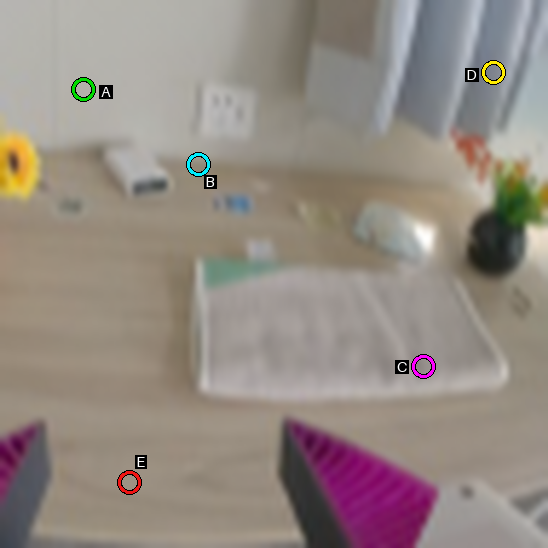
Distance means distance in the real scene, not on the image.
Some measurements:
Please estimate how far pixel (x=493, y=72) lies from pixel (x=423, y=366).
~0.493 m

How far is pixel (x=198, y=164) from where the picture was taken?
~0.823 m

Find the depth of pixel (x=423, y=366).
~0.537 m

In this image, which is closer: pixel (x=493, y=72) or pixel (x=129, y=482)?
pixel (x=129, y=482)

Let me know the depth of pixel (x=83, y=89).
~0.708 m

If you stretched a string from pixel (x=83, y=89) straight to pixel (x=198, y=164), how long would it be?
~0.228 m

